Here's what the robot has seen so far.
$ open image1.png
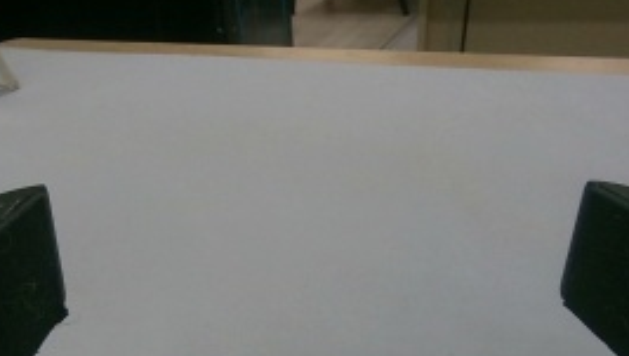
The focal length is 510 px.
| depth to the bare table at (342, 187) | 10.7 inches |
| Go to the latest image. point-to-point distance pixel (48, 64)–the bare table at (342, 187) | 15.9 inches |
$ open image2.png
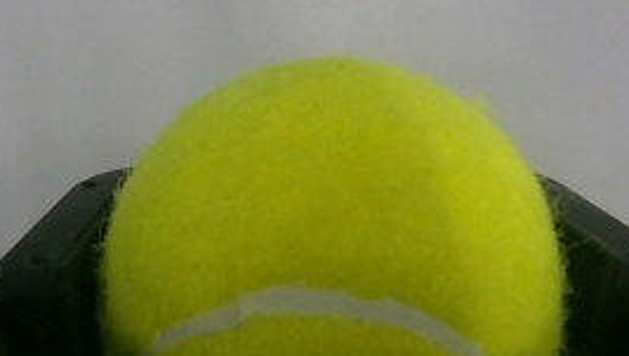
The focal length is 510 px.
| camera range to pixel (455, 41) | 5.6 inches |
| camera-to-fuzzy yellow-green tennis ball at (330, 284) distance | 2.4 inches |
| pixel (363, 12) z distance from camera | 5.6 inches |
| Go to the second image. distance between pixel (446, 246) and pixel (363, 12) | 3.8 inches |
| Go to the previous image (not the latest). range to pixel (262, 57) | 19.1 inches |
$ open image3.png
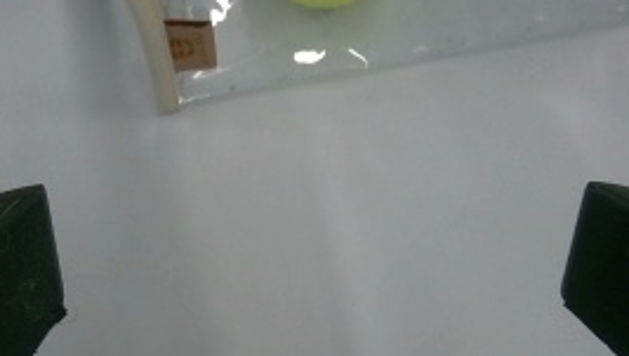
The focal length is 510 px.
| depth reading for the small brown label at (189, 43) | 7.7 inches |
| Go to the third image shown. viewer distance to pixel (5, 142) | 9.1 inches |
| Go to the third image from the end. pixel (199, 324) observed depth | 7.7 inches |
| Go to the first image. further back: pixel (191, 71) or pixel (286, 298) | Pixel (191, 71) |
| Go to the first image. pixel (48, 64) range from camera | 20.5 inches |
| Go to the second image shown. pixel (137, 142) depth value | 5.5 inches |
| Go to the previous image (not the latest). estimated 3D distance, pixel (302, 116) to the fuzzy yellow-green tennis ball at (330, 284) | 0.9 inches |
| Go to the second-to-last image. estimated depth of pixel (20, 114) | 5.6 inches |
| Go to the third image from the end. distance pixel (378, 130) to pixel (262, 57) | 7.7 inches |
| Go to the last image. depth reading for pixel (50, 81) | 9.4 inches |
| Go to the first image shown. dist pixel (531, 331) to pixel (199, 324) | 4.8 inches |
